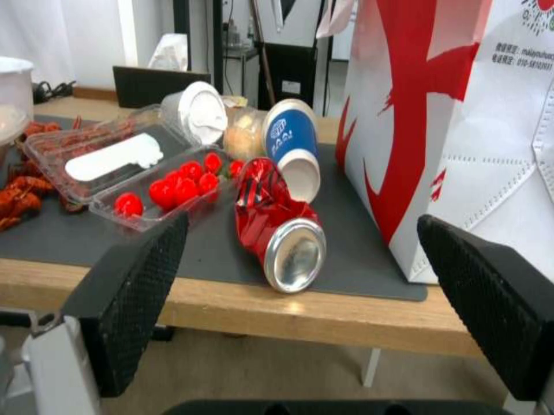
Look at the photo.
(1) Width of the crushed red can please.
Solution: Roughly 2.8 inches.
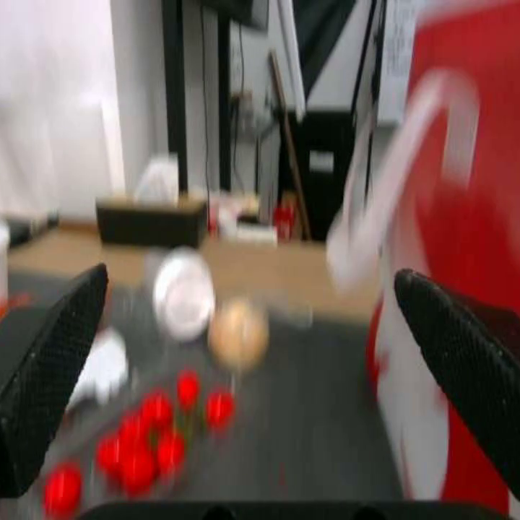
(2) Width of the beige ball located at column 239, row 329 please.
Solution: Roughly 3.0 inches.
